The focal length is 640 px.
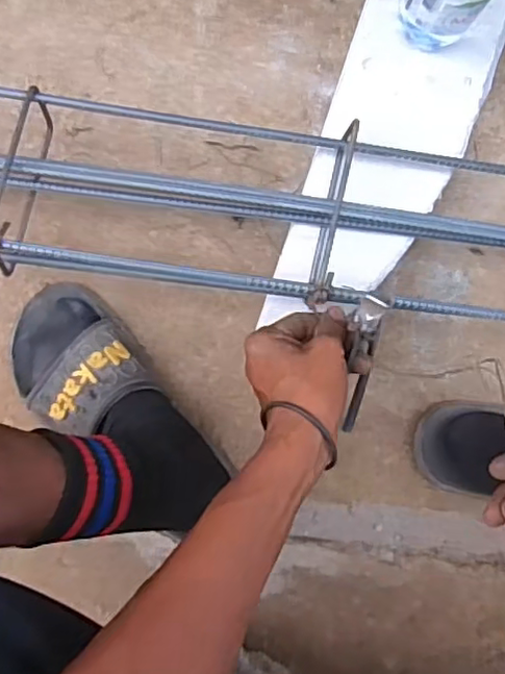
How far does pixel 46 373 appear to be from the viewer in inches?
22.52

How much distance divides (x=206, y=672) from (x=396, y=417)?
0.339m

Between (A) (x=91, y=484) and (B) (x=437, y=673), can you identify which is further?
(B) (x=437, y=673)

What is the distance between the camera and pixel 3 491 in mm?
383

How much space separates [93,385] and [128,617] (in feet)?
0.792

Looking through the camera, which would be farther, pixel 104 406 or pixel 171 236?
pixel 171 236

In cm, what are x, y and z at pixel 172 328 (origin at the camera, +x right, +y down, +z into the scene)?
(-7.6, -1.0, 62.5)

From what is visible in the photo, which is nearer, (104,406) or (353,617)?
(104,406)

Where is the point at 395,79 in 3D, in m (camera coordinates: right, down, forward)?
(0.128, -0.232, 0.548)

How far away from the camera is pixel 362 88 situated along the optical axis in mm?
553

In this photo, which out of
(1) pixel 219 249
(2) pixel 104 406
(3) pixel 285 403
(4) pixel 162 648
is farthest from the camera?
(1) pixel 219 249

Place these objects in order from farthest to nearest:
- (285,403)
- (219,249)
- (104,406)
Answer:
(219,249) → (104,406) → (285,403)

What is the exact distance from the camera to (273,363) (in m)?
0.435

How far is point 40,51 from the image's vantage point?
1.995ft

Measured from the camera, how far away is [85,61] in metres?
0.610

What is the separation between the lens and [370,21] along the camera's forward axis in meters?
0.553

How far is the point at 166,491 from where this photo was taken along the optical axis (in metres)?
0.502

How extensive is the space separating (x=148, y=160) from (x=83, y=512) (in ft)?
1.097

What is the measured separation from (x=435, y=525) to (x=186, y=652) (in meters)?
0.381

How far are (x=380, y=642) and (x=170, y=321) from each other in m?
0.355

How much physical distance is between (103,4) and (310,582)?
58.9cm

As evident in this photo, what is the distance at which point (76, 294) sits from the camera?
603 millimetres

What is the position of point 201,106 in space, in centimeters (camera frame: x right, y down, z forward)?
(-5.0, -22.8, 61.6)
